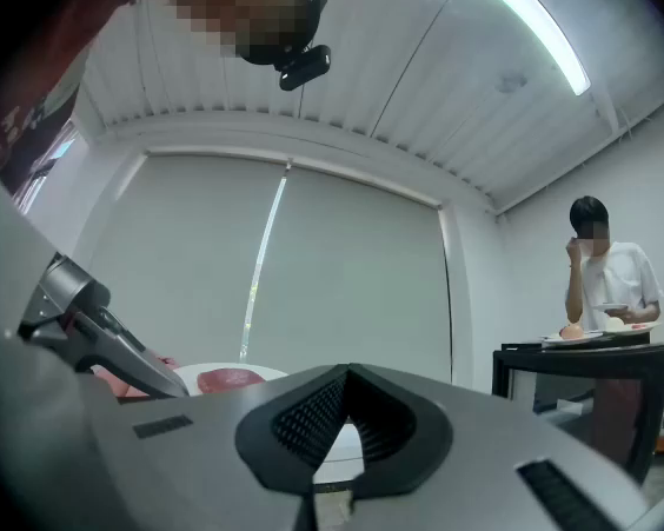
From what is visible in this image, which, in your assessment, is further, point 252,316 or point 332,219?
point 332,219

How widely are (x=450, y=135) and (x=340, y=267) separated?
5.673 ft

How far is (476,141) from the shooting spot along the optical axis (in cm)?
130.8

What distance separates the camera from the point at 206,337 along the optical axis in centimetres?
105.5

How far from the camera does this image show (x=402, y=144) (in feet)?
5.34

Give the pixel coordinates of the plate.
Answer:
(191, 377)

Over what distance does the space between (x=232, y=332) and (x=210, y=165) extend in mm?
1578

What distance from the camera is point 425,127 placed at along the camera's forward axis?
4.509 feet

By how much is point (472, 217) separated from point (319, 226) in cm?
183.2

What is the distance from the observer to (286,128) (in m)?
1.49

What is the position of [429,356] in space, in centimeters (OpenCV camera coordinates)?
(82.8, 77.9, 129.0)

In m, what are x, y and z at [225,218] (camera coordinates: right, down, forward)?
(-0.875, -0.391, 1.356)

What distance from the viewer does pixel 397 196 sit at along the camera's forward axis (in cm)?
184.4

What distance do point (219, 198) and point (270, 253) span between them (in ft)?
2.35

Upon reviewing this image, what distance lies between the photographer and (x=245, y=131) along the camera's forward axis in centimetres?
144.8

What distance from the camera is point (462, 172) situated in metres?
1.73

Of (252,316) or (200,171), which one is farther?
(200,171)

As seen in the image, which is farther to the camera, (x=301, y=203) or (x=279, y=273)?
(x=301, y=203)
